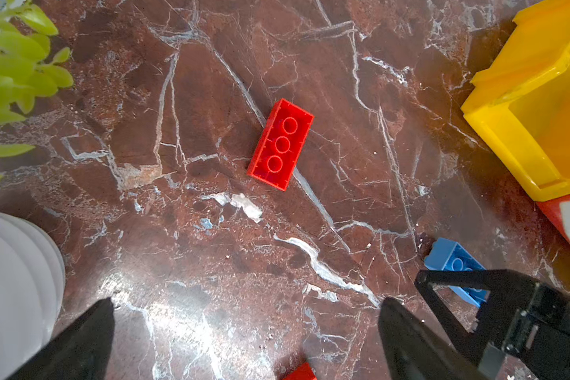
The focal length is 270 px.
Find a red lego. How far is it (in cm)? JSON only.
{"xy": [288, 124], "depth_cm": 22.4}
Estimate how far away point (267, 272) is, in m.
0.237
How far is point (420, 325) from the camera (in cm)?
7.7
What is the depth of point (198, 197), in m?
0.225
